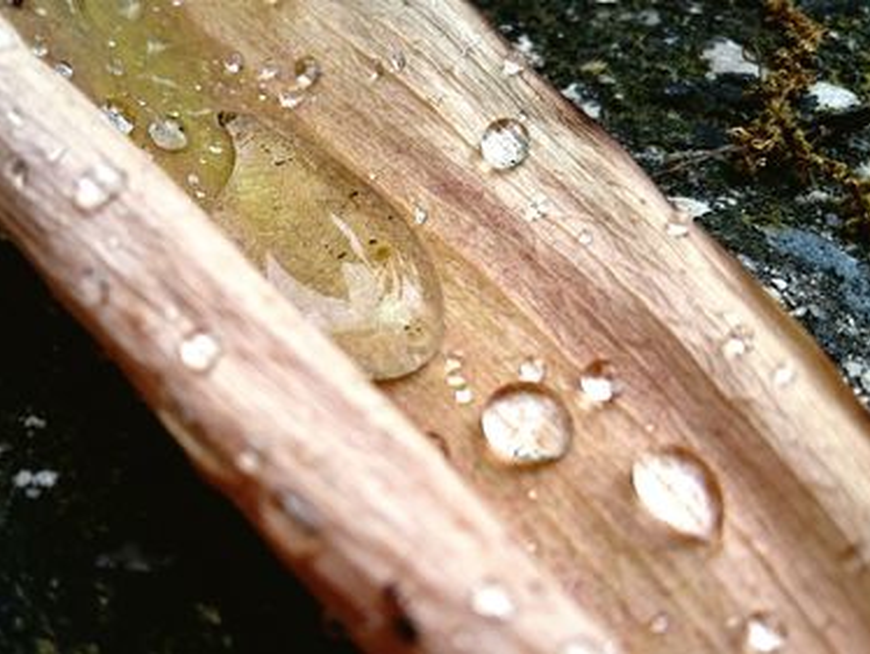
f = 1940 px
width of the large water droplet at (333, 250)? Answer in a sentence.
The real width of the large water droplet at (333, 250) is roughly 0.7 centimeters.
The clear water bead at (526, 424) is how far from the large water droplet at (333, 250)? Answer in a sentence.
The distance separating the large water droplet at (333, 250) and the clear water bead at (526, 424) is roughly 1.5 centimeters.
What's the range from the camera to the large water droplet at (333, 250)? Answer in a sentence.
Seen from the camera, the large water droplet at (333, 250) lies at a depth of 10.5 centimeters.
